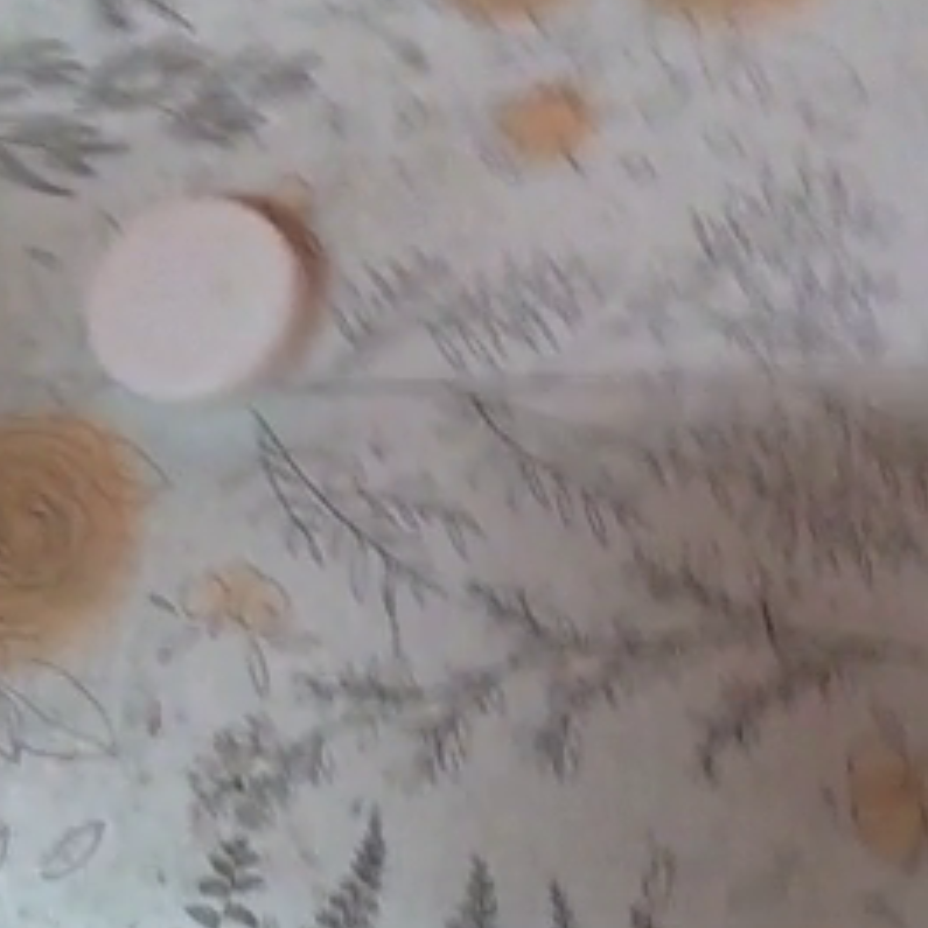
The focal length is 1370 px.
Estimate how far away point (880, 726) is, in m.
0.207
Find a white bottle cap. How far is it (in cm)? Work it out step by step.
Position in the image: (197, 292)
Edge pixels: (89, 299), (306, 299)
Size in the image = 306 - 89 = 217 px
Real size: about 4.0 cm
Distance from the camera = focal length * real size / size in the image = 1370 * 4.0 / 217 = 25.3 cm
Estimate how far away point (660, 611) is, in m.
0.218
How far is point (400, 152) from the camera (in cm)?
25.3
